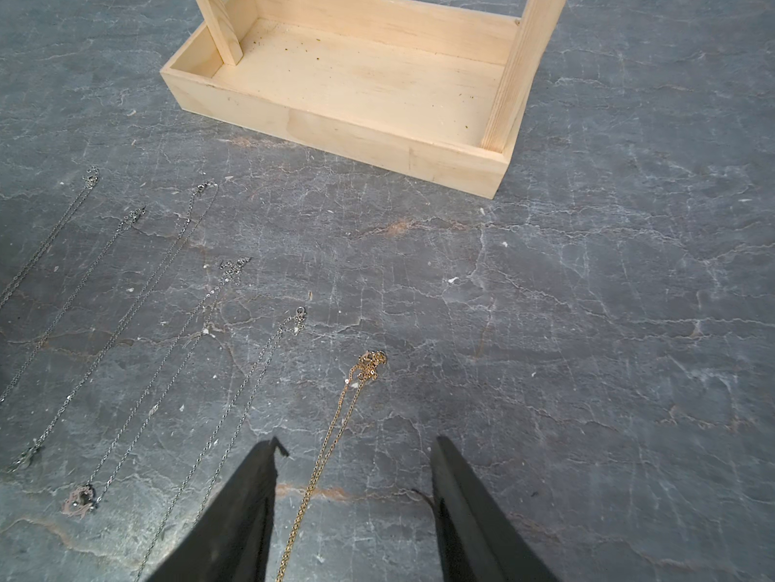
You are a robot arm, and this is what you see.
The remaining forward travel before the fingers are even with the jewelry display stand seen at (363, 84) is 29.9 centimeters.
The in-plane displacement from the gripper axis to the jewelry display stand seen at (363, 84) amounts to 0.7 centimeters to the right and 10.6 centimeters up.
